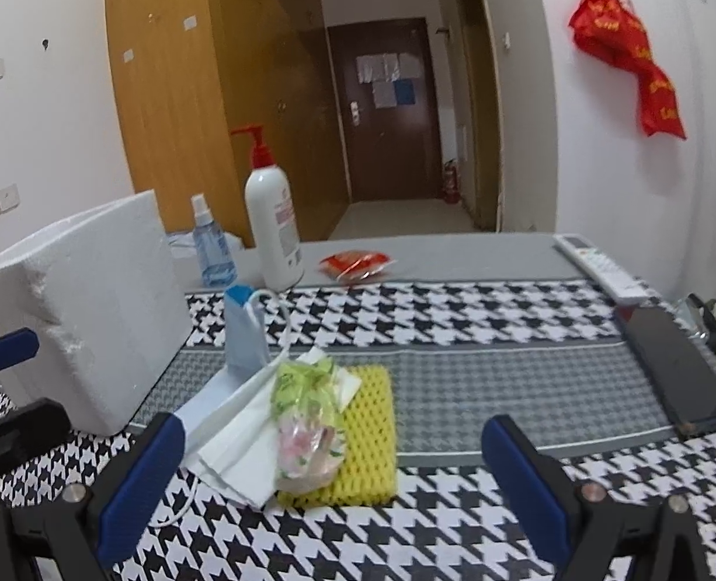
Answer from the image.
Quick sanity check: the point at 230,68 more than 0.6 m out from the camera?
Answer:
Yes
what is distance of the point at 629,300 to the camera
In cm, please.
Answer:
It's roughly 30.1 cm from the lens.
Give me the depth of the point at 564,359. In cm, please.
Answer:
The camera is 26.0 cm from the point at 564,359.
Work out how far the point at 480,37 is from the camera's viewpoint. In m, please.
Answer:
The camera is 2.036 m from the point at 480,37.
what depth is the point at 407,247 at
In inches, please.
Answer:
Estimated at 20.2 in.
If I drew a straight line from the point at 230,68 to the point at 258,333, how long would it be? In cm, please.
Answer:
That's roughly 154.1 cm.
